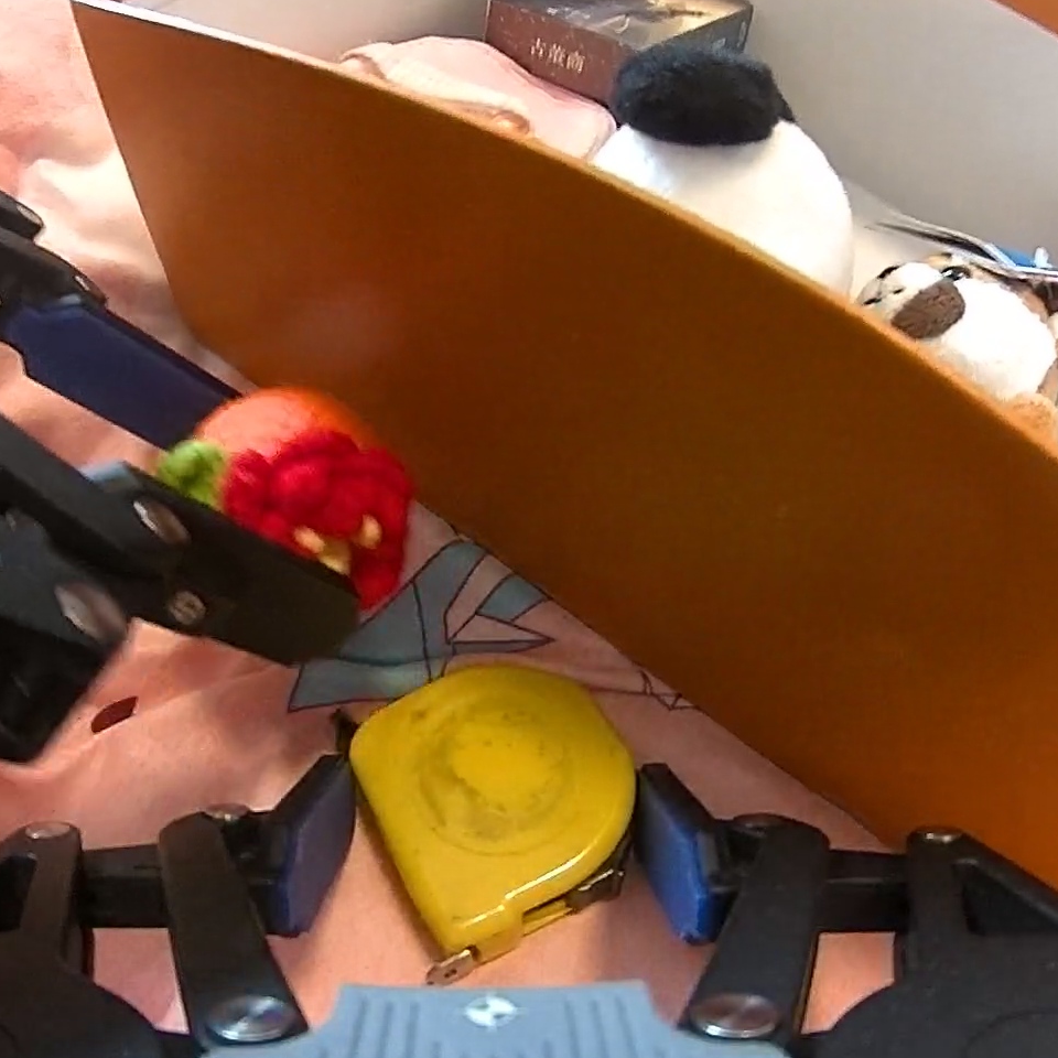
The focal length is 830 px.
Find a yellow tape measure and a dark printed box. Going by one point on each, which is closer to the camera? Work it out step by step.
Yellow tape measure: at (495, 777), depth ~ 13.0 cm
Dark printed box: at (574, 27), depth ~ 19.7 cm
Comparison: 13.0 < 19.7
Closer: yellow tape measure
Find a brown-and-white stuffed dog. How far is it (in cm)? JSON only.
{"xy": [1008, 335], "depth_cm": 14.7}
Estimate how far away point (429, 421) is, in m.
0.161
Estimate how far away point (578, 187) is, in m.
0.089
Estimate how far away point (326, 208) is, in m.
0.127
